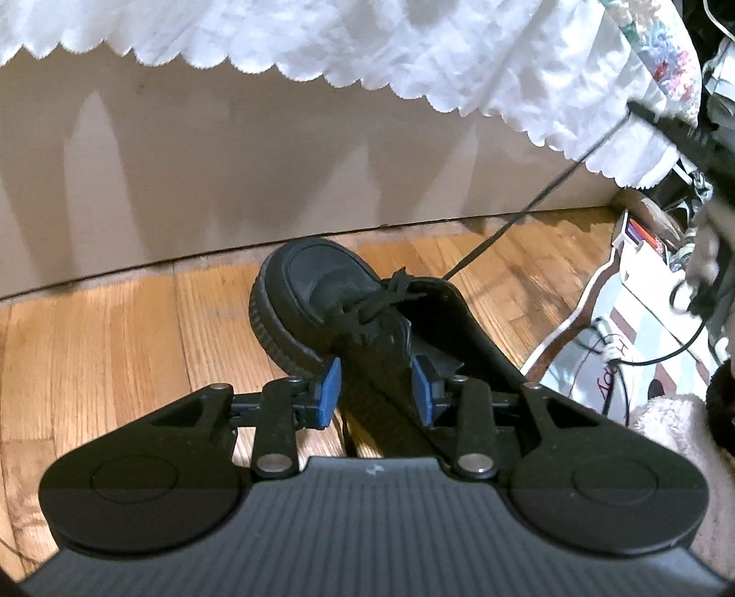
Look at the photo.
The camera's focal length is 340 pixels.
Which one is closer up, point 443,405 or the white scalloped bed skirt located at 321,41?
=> point 443,405
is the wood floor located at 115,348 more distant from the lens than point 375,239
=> No.
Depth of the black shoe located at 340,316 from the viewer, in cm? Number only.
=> 21.5
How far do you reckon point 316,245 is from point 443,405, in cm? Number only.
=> 20.0
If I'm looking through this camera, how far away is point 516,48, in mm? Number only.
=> 268
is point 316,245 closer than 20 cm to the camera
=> No.
